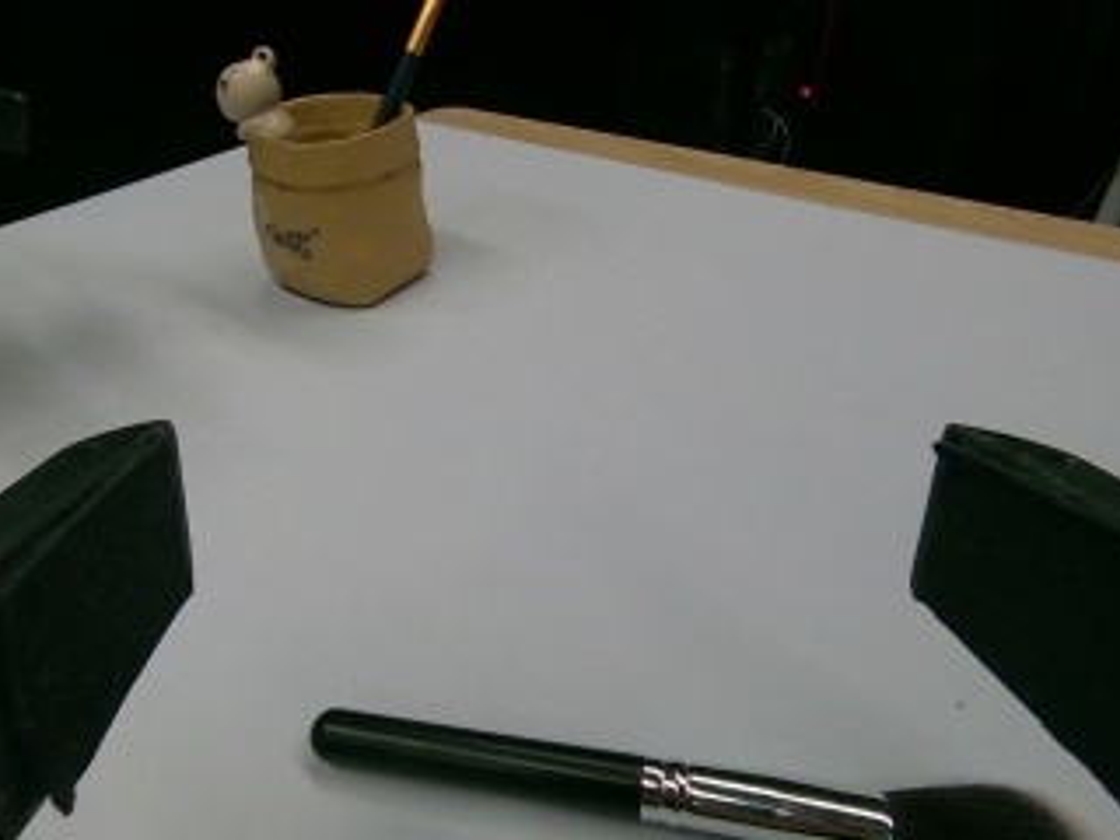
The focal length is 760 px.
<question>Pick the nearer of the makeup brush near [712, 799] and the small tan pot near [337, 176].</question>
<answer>makeup brush</answer>
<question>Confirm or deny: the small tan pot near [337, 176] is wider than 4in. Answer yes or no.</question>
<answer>No</answer>
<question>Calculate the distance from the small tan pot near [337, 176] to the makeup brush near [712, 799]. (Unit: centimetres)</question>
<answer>26.2</answer>
